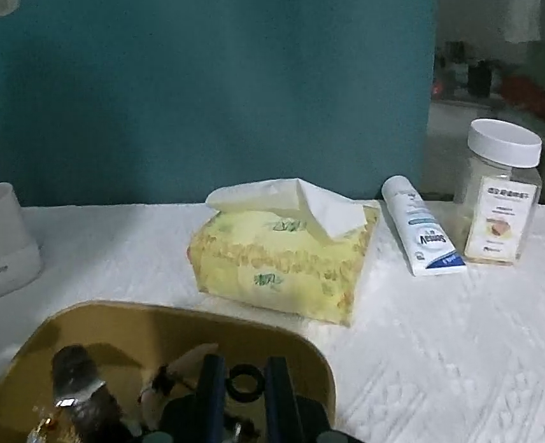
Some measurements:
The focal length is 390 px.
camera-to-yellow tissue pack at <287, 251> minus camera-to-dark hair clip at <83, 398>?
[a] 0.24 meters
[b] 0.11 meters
b

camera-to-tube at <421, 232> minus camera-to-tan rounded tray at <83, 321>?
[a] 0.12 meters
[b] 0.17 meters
a

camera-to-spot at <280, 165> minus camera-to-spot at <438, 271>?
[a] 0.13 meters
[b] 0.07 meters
b

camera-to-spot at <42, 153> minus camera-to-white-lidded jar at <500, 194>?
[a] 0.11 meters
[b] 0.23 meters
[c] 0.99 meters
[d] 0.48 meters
a

